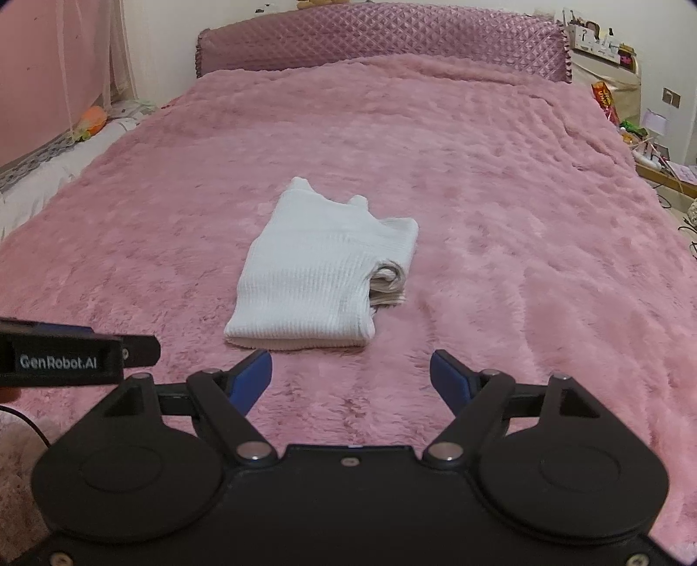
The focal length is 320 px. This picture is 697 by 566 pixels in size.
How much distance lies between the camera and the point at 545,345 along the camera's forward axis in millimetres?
290

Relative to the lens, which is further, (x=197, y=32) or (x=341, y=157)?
(x=197, y=32)

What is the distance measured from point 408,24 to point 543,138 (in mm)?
926

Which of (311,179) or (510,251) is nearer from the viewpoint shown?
(510,251)

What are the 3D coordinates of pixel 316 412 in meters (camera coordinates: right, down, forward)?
(-0.028, 0.109, 0.257)

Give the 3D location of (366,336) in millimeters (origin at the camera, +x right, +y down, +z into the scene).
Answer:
(15, 49, 298)

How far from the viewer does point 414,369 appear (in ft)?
0.93

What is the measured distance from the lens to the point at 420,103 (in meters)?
1.01

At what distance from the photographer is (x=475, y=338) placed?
30.3cm

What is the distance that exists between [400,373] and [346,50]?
160.0 cm

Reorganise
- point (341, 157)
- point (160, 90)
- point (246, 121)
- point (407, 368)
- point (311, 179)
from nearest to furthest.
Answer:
point (407, 368), point (311, 179), point (341, 157), point (246, 121), point (160, 90)

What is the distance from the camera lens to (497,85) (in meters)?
1.09

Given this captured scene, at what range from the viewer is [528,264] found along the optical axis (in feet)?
1.27

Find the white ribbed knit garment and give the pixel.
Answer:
(314, 279)

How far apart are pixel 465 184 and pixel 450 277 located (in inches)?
11.34

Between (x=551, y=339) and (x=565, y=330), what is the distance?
27 mm

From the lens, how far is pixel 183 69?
4.676ft

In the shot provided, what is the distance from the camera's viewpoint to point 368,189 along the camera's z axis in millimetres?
568
